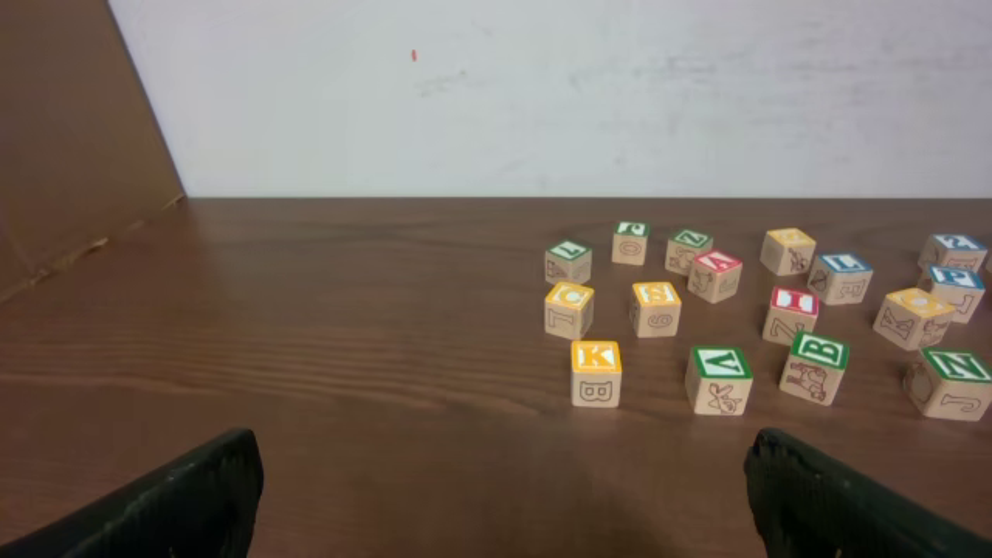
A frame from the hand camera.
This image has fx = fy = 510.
Does the green-lettered cube at 690,242 appear on the left or right relative to the tool tip?
[A] right [B] left
A
Forward distance along the approach axis, fingertips to the green-lettered cube at 690,242?
[A] 81.2 cm [B] 21.7 cm [C] 33.7 cm [D] 52.3 cm
C
depth from camera for the light-wood cube at 949,377
[A] 18.8 cm [B] 12.3 cm [C] 43.7 cm [D] 28.6 cm
D
